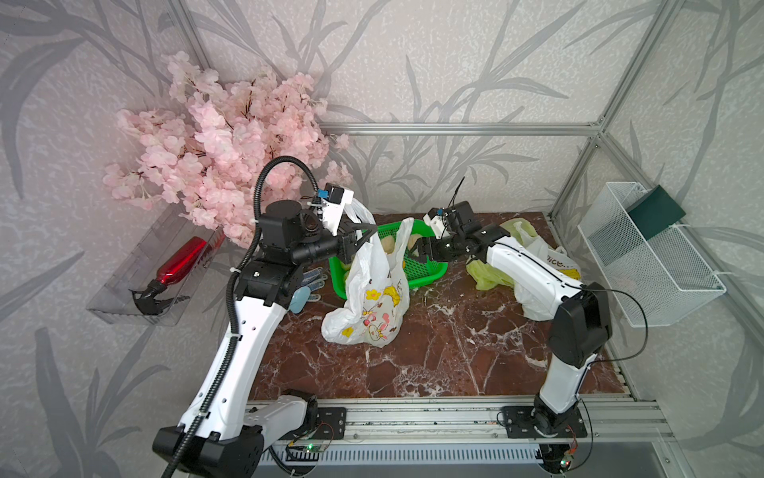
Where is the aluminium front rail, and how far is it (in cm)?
(611, 422), 76.4 cm
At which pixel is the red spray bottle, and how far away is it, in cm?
(150, 302), 59.7 cm
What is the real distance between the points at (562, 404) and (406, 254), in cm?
51.0
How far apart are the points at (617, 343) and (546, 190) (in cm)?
59.7
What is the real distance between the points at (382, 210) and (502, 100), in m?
0.613
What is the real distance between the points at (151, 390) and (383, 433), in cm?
54.9
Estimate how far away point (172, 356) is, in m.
0.729
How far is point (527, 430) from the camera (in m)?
0.736
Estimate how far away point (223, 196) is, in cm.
58.2
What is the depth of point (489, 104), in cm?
92.9
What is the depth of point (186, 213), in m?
0.576
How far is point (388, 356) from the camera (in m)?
0.863
